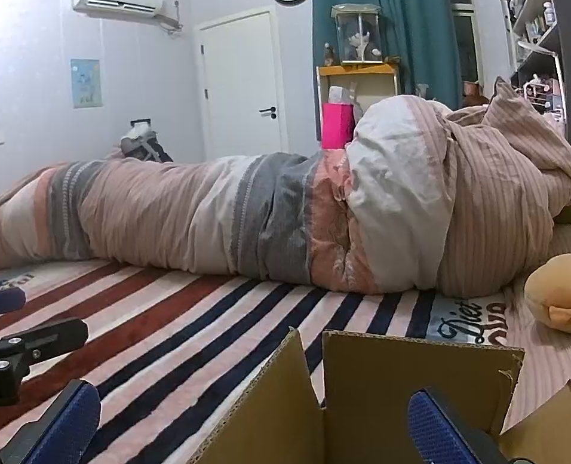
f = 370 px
How far into the scene is pixel (x=275, y=83), counting from the camera? Answer: 325.5 centimeters.
Can you tell how far pixel (x=366, y=228) is from the camera? Answer: 60.4 centimeters.
Which is nearer to us in this shot, pixel (x=178, y=76) or pixel (x=349, y=359)? Answer: Pixel (x=349, y=359).
What distance is there between pixel (x=349, y=359) and pixel (x=178, y=76)? Answer: 370.0 centimeters.
